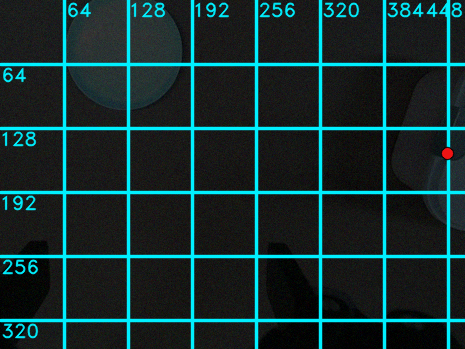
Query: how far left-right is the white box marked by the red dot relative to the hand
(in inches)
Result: right: 13.4 inches
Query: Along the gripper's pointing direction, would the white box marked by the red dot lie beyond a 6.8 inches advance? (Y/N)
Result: Y
